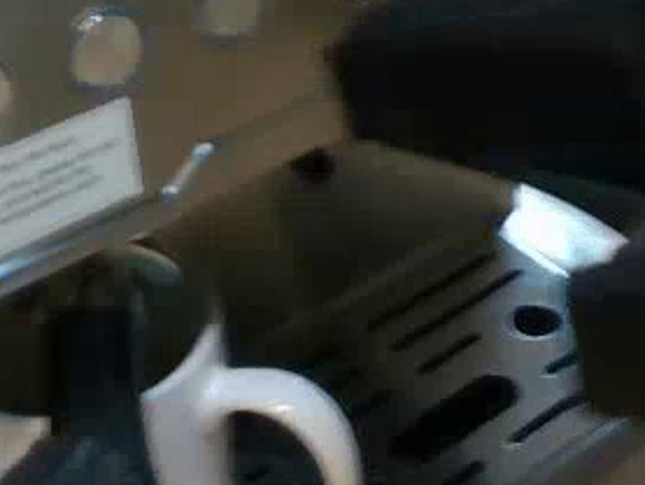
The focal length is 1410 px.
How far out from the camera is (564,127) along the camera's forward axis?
0.714ft

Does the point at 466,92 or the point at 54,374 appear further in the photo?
the point at 54,374

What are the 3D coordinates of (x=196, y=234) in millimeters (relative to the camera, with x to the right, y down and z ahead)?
(-42, -3, 475)

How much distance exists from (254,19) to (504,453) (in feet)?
0.757

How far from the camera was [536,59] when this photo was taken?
0.216 m

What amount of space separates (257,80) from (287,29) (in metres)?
0.013

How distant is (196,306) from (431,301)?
0.525 feet

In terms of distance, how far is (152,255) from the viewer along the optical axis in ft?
1.294

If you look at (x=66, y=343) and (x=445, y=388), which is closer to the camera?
(x=66, y=343)

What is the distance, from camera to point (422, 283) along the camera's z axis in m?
0.549

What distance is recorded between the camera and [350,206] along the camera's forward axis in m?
0.519

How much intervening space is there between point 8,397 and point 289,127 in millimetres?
113

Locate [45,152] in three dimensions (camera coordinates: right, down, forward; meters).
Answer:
(-0.054, -0.018, 0.280)

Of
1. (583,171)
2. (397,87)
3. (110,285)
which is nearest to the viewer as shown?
(583,171)

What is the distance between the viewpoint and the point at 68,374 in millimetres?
315

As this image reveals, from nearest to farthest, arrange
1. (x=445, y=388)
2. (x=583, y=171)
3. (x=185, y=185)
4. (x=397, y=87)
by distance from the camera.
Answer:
1. (x=583, y=171)
2. (x=397, y=87)
3. (x=185, y=185)
4. (x=445, y=388)

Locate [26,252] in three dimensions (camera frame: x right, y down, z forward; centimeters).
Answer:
(-6.0, 0.2, 29.0)

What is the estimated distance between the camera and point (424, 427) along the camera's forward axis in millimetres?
492

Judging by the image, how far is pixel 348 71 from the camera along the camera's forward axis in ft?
0.812

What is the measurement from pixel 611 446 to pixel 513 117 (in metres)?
0.284

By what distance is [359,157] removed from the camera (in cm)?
50.8

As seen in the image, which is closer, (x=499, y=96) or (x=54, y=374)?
(x=499, y=96)

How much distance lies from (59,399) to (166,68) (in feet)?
0.251
